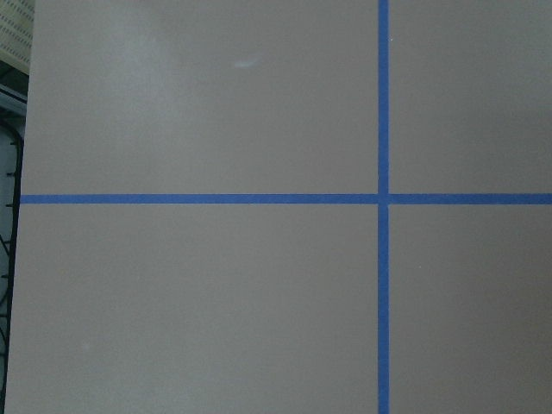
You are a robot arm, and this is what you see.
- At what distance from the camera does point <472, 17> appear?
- 0.385 m
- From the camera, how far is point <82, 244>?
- 0.432 m
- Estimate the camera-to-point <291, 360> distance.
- 0.389 m
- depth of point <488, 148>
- 0.374 m
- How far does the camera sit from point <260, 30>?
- 0.419 m
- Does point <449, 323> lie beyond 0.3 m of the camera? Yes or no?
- yes
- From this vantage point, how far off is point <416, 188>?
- 0.382 m
